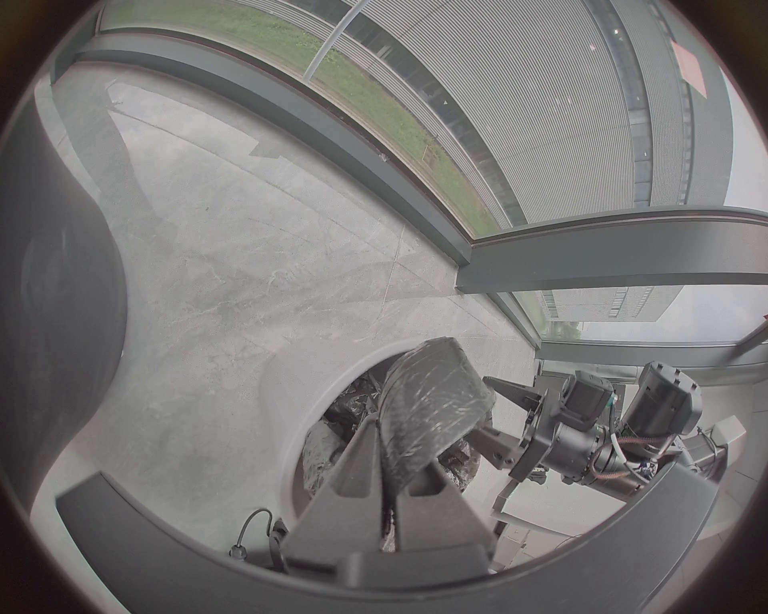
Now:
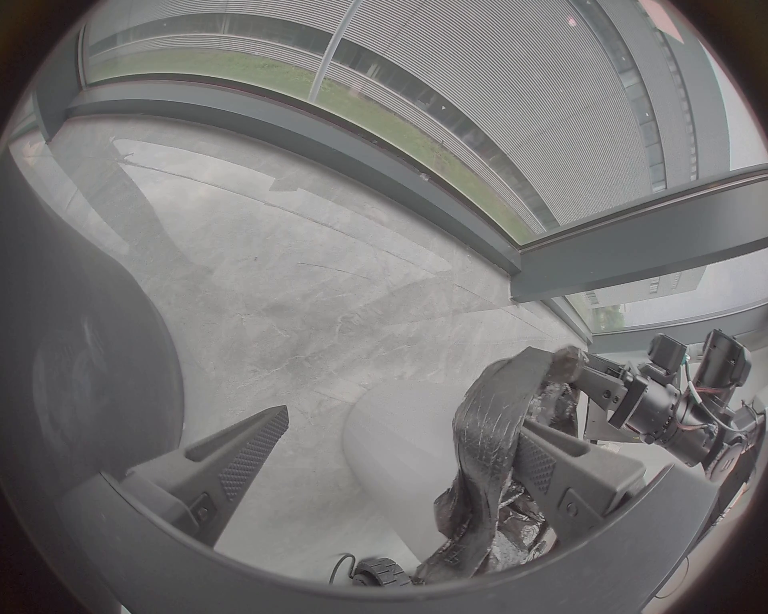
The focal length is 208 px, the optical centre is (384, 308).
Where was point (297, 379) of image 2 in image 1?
[226, 322]
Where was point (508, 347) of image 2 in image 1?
[445, 333]
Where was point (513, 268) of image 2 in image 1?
[461, 259]
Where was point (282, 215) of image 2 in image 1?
[239, 173]
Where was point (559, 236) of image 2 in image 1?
[516, 235]
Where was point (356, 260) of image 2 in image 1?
[299, 223]
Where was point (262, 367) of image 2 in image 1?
[196, 306]
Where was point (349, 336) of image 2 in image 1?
[280, 290]
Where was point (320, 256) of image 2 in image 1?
[266, 214]
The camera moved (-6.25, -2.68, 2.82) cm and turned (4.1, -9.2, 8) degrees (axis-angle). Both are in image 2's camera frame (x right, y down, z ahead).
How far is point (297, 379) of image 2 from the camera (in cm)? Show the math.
Same point in image 1: (226, 322)
Lens distortion: too large to triangulate
Depth by eye ≈ 25.8 cm
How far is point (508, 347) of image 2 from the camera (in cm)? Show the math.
Same point in image 1: (445, 333)
Lens distortion: too large to triangulate
Depth by eye ≈ 51.9 cm
